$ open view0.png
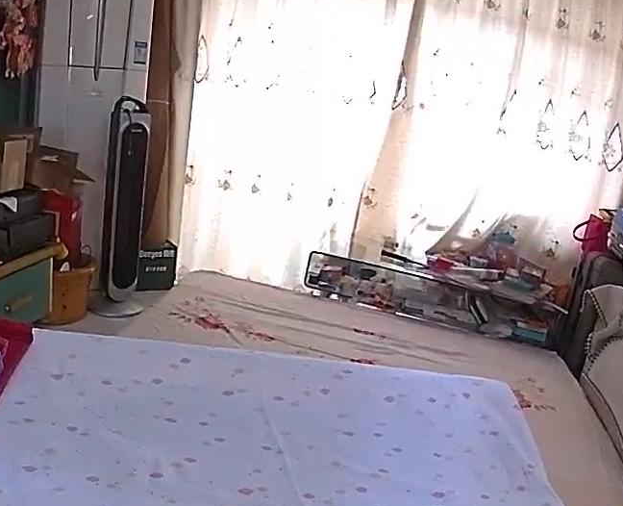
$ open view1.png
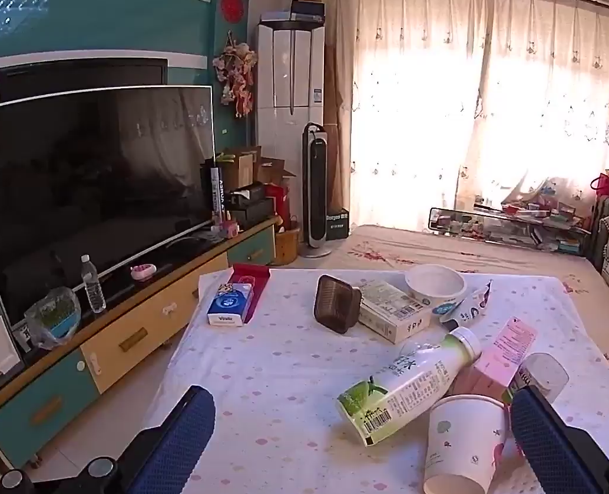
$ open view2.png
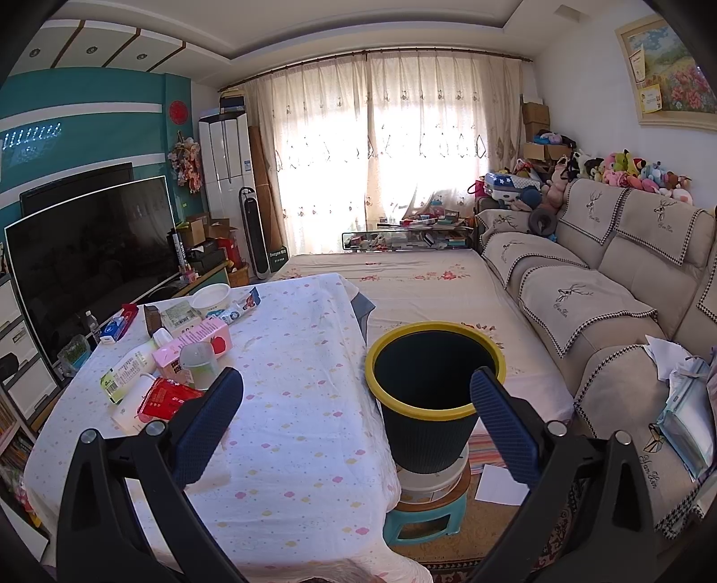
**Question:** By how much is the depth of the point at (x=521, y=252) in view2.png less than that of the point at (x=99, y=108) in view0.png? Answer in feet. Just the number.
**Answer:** 3.5

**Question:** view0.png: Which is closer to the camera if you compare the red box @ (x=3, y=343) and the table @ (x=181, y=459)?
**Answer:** table

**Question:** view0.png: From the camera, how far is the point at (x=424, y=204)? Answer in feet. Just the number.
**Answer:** 9.9

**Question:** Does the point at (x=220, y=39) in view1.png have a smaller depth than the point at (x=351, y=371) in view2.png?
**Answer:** nope

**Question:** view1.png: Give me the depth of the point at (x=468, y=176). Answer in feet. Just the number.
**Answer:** 8.9

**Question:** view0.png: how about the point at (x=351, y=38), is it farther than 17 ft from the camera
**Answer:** nope

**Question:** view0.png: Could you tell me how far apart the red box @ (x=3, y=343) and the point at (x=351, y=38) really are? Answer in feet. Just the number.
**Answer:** 8.7

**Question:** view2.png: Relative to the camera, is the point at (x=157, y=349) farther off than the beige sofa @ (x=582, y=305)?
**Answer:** nope

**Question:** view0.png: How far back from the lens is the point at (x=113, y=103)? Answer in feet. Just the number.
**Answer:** 8.2

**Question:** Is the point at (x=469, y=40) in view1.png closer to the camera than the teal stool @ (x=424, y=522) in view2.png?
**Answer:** nope

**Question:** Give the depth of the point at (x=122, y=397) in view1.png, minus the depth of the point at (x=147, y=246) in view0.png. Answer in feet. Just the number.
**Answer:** -4.9

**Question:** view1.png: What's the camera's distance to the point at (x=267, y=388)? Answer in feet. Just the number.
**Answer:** 1.3

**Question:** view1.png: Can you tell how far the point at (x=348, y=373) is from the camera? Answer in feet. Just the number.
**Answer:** 1.3

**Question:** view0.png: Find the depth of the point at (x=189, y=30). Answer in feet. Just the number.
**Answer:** 9.5

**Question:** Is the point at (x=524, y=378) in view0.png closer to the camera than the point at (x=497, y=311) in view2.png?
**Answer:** nope

